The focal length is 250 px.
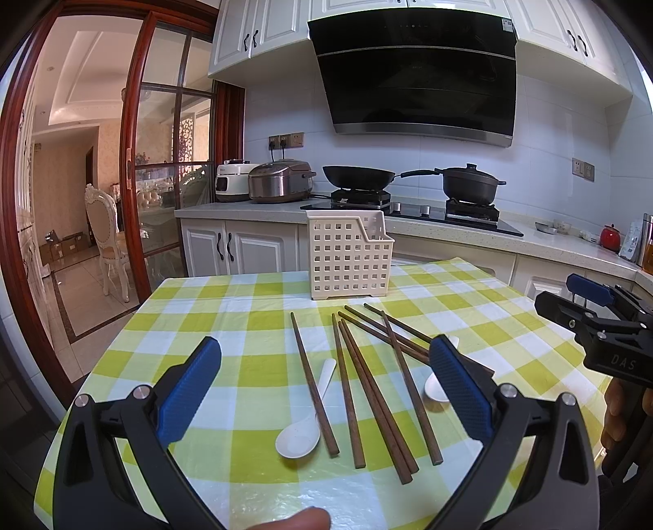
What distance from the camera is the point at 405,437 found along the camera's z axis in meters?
0.182

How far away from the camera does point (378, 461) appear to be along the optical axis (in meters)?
0.161

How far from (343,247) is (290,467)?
1.073ft

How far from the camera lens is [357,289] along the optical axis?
1.454 ft

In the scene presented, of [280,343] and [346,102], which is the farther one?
[346,102]

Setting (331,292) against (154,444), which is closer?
(154,444)

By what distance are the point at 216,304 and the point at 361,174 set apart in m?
0.720

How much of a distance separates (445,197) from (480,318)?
955 millimetres

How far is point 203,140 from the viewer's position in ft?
4.552

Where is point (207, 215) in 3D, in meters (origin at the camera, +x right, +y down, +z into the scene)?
(-0.542, -0.245, 1.048)

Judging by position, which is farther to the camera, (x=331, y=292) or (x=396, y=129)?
(x=396, y=129)

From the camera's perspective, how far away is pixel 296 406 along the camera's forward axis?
8.77 inches

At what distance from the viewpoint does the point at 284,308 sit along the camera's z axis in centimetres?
41.5

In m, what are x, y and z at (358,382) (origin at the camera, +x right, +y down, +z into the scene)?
(0.037, 0.126, 0.256)

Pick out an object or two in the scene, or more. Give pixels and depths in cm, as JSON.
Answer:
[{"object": "rice cooker", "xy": [280, 180], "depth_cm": 111.0}, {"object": "lidded pot", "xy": [469, 184], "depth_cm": 75.4}, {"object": "green-and-white checked tablecloth", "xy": [245, 294], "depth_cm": 46.2}, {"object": "white slotted basket", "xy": [347, 255], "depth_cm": 41.7}, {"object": "white spoon", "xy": [298, 442], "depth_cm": 16.6}, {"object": "wok", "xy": [359, 176], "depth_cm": 90.9}]

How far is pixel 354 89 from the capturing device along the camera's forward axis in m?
0.958

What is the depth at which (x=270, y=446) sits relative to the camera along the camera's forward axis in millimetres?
175

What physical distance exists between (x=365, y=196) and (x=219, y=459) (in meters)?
0.956
